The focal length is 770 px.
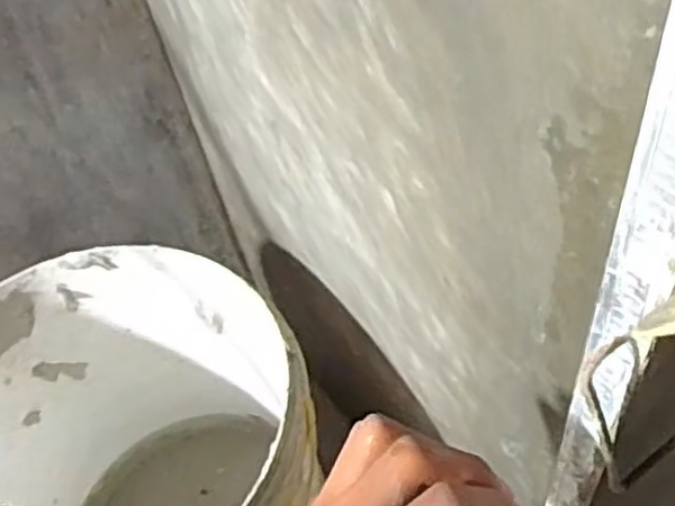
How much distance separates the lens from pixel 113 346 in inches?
30.14

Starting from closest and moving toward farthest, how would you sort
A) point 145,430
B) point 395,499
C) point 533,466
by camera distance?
point 395,499 → point 533,466 → point 145,430

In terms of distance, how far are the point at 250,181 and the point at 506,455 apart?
324 mm

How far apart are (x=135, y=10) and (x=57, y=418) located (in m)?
0.384

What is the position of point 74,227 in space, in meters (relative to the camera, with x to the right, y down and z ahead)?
(-0.227, -0.021, 0.734)

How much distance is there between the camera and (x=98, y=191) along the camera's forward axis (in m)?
0.726

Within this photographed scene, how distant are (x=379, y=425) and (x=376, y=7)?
0.592 ft

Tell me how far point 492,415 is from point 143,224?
0.415m

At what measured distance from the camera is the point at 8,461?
2.435 feet

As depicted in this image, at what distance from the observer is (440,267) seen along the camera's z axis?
1.433ft

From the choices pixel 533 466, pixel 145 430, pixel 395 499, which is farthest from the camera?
pixel 145 430

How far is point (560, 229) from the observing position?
0.306m

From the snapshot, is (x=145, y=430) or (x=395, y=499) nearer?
(x=395, y=499)

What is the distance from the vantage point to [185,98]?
2.342 feet

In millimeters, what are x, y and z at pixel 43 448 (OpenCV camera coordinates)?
(-268, 185, 770)

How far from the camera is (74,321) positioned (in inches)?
28.54

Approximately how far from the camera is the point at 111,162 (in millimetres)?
717

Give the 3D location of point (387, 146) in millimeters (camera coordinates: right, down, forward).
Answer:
(29, -56, 407)

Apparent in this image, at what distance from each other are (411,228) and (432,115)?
4.43 inches

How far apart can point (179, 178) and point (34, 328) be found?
0.185 meters

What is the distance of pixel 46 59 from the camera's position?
624 mm
